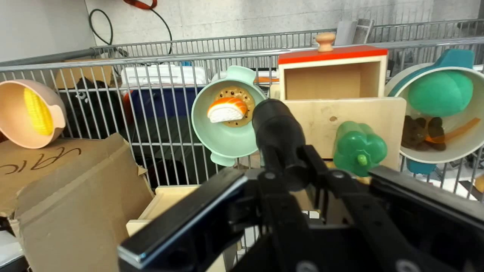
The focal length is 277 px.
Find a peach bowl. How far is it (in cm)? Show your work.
Location: (13, 113)
Edge pixels: (33, 81), (33, 149)
Apparent size = 149 - 81 = 68 px
Physical size ≈ 11.8 cm
Distance from the camera = focal length · physical size / apparent size = 277 · 11.8 / 68 = 48.1 cm
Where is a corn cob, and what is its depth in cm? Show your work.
Location: (38, 111)
Edge pixels: (31, 90), (47, 135)
Apparent size = √((47 - 31)² + (135 - 90)²) = 48 px
Physical size ≈ 8.1 cm
Distance from the camera = focal length · physical size / apparent size = 277 · 8.1 / 48 = 46.7 cm
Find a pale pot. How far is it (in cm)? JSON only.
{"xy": [452, 151], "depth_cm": 36.8}
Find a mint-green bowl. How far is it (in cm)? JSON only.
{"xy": [234, 142], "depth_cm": 43.9}
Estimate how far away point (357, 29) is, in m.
0.866
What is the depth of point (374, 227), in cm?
8.5
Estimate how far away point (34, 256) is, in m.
0.349
